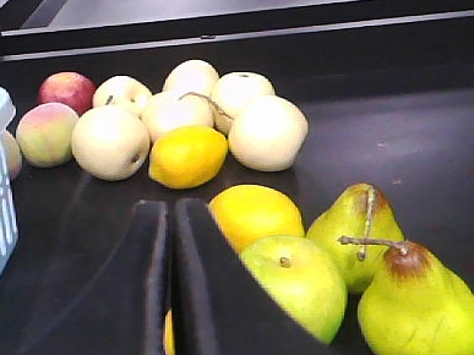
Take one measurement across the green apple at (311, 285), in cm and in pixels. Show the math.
Actual span ≈ 7.4 cm
Endpoints: (263, 238), (342, 316)
Span in the image = √((342 − 263)² + (316 − 238)²) = 111 px
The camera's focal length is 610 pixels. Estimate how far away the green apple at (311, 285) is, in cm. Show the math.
Depth = focal length × actual span ÷ span in the image = 610 × 7.4 ÷ 111 = 40.7 cm
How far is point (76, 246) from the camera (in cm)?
57.1
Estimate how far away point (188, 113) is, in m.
0.673
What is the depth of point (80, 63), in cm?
87.0
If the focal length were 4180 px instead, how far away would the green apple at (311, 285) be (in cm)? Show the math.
Depth = focal length × actual span ÷ span in the image = 4180 × 7.4 ÷ 111 = 278.7 cm
